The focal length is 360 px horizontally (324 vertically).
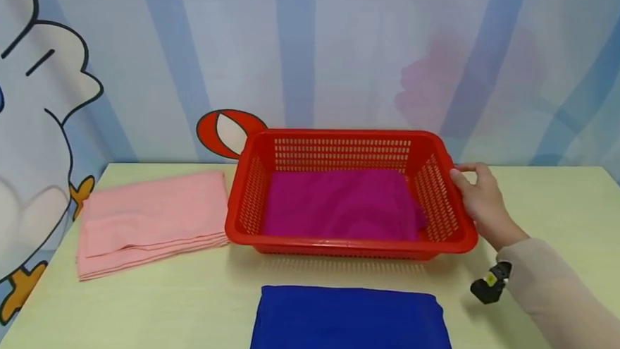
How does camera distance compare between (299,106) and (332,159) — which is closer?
(299,106)

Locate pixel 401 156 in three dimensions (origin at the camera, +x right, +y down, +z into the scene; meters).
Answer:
(0.176, -0.040, 0.718)

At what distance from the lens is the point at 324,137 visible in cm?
68.2

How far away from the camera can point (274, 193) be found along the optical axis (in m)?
0.66

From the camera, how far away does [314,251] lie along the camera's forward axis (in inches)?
20.87

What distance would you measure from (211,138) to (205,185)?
0.10 meters

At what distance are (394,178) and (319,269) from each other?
0.23 metres

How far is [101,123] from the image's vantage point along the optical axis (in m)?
0.66

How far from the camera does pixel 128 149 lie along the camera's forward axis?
28.35 inches

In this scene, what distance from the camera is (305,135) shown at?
68.1cm

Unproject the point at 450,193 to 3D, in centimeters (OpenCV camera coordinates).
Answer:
(21.5, 3.1, 58.1)

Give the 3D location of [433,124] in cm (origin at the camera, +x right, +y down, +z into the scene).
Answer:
(22.3, -10.3, 67.7)

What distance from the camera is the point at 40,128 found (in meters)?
0.54

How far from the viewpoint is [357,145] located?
710 millimetres

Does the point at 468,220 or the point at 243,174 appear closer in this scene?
the point at 468,220

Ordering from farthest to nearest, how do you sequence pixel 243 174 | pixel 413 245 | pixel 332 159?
pixel 332 159, pixel 243 174, pixel 413 245

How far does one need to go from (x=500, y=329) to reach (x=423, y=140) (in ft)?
1.08

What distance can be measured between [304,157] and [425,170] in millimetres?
220

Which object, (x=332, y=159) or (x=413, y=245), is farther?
(x=332, y=159)

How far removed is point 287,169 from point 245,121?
5.01 inches

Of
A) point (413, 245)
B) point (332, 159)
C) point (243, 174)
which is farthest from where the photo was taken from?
point (332, 159)

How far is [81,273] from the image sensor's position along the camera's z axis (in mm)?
559

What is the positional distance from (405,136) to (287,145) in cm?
21.8
